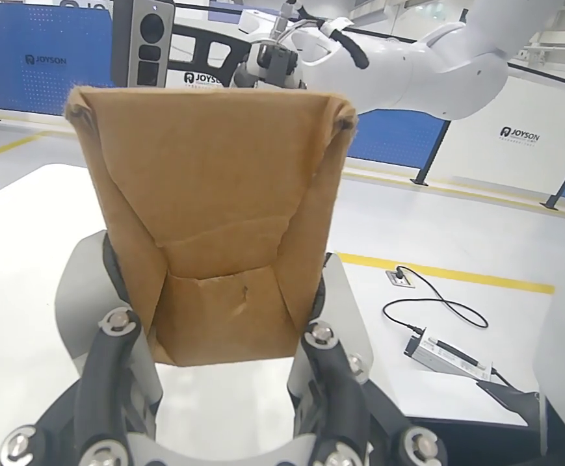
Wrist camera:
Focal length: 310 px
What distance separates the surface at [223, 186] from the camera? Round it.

That's 9 cm.

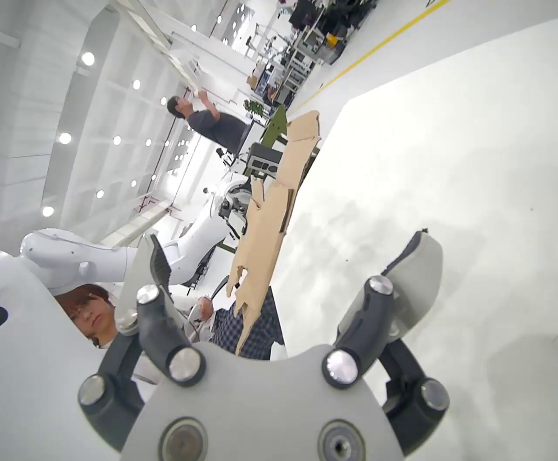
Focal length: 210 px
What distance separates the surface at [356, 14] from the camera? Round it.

That's 267 cm.

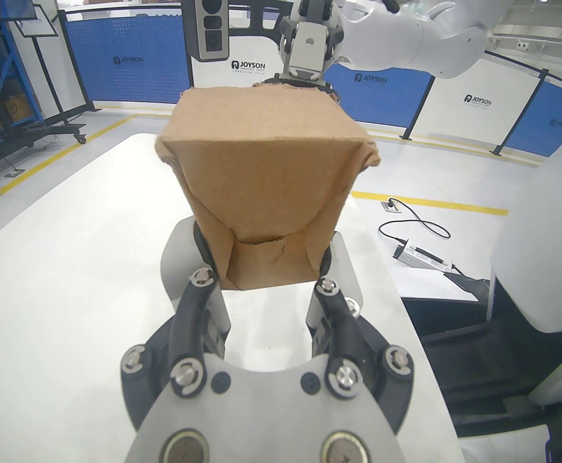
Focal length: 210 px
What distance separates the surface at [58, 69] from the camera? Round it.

That's 217 cm.

